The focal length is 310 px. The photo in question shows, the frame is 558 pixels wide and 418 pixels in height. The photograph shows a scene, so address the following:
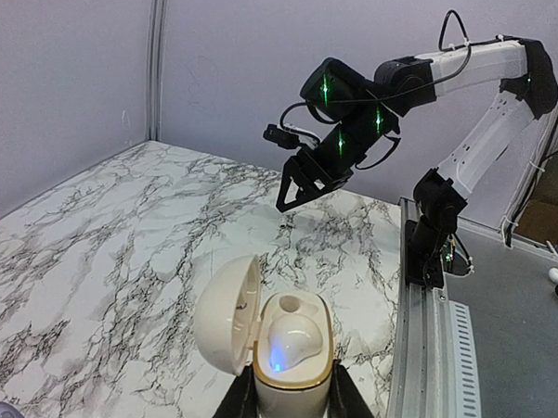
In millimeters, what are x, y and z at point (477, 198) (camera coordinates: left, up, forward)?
(-481, 27, 656)

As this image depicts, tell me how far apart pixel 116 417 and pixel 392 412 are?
0.936 ft

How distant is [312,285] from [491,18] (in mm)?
652

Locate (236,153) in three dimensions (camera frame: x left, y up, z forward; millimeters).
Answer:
(116, 150, 835)

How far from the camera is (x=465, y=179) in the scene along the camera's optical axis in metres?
0.434

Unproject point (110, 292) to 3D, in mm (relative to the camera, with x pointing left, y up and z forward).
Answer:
(225, -109, 366)

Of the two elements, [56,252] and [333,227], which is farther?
[333,227]

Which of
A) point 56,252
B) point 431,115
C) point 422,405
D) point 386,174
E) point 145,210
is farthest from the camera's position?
point 386,174

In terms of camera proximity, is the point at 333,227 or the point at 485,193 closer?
the point at 333,227

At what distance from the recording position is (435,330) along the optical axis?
0.382m

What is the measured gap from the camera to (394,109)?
366 mm

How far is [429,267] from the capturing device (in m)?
0.490

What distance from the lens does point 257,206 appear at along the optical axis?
1.970ft

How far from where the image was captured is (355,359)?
0.332 metres

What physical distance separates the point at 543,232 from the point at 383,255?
259.5 cm

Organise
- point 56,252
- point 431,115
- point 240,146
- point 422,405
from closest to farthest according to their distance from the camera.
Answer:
point 422,405
point 56,252
point 431,115
point 240,146

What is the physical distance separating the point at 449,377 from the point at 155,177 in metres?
0.655

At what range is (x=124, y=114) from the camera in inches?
29.77

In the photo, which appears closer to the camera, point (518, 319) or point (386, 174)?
point (518, 319)

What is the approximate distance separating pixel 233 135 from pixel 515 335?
0.776 m

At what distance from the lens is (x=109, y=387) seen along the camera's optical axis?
0.256 meters

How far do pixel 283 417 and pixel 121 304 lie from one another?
35.2cm

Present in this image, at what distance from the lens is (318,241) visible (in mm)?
529
